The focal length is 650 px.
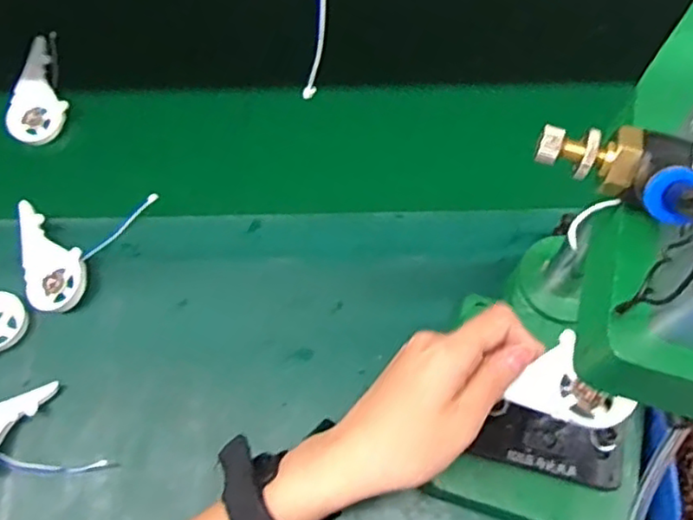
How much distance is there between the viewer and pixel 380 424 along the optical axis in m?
0.317

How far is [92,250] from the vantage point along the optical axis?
511 mm

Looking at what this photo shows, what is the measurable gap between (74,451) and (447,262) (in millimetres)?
302

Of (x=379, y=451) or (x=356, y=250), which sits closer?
(x=379, y=451)

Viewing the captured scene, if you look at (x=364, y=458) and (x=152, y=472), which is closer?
(x=364, y=458)

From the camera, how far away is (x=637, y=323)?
0.183 m

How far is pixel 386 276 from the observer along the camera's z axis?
0.499 m

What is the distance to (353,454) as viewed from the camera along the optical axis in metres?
0.318

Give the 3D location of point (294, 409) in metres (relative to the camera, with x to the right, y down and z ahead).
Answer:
(-0.037, 0.108, 0.467)

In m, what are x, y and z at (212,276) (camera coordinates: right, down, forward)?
(-0.106, 0.013, 0.511)

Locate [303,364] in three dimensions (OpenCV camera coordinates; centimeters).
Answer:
(-3.2, 7.7, 48.1)

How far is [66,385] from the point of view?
471 mm

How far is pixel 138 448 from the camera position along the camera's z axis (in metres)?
0.454

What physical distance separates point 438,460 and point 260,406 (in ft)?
0.624

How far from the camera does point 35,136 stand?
1.857ft

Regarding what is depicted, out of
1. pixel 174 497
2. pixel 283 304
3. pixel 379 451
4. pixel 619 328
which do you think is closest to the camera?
pixel 619 328

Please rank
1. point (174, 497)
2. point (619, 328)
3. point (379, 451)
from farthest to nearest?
point (174, 497), point (379, 451), point (619, 328)

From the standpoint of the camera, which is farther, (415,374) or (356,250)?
(356,250)

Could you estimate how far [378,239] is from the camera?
1.692 ft

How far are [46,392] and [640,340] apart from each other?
0.413 metres

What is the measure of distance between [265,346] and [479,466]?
0.177 m

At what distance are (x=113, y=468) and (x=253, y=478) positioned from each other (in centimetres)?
16.3

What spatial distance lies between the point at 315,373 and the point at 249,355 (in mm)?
52
